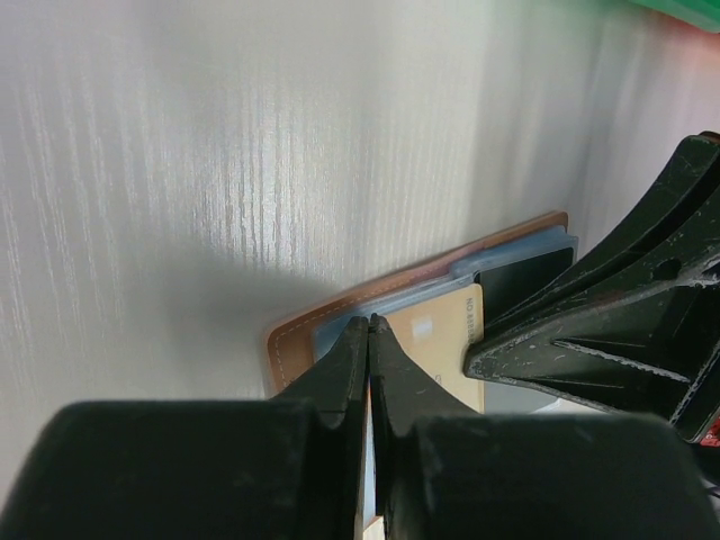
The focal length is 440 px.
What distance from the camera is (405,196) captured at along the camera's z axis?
155 millimetres

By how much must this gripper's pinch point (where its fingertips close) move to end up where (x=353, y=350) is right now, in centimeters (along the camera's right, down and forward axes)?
(-0.4, 0.1, -4.0)

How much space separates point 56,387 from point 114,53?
0.262ft

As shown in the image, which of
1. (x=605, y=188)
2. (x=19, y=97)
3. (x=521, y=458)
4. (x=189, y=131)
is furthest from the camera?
(x=605, y=188)

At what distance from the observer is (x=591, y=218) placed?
0.763 feet

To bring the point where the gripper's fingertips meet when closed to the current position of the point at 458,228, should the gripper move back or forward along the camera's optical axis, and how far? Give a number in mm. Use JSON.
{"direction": "forward", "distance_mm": 26}

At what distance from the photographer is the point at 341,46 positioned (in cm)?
12.6

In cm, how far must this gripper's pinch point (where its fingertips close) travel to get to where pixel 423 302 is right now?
2.6

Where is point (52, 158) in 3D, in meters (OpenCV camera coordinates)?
(-0.068, -0.024, 0.094)

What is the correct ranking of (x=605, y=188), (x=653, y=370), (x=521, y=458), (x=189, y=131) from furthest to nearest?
(x=605, y=188) > (x=653, y=370) > (x=189, y=131) > (x=521, y=458)

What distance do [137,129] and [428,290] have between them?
0.11 m

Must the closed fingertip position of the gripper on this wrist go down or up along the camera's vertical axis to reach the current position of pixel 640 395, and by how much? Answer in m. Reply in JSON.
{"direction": "down", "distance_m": 0.032}

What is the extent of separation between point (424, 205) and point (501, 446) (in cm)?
13.5

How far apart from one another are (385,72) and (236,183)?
59 millimetres

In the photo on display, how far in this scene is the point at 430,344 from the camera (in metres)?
0.17

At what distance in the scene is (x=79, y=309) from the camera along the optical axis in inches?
4.13

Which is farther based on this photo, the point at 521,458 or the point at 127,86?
the point at 127,86

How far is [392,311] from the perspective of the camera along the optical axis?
15.6 centimetres

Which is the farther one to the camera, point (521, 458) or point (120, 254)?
point (120, 254)

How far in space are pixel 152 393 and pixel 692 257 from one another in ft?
0.57

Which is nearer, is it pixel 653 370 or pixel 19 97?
pixel 19 97

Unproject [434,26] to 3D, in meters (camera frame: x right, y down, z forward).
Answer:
(0.023, -0.080, 0.142)

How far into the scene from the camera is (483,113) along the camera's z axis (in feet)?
0.54

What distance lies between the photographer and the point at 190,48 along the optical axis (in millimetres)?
104

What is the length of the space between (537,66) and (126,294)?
170 millimetres

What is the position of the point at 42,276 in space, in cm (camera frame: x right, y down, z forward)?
(-7.4, 0.1, 9.9)

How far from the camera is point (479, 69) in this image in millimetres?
159
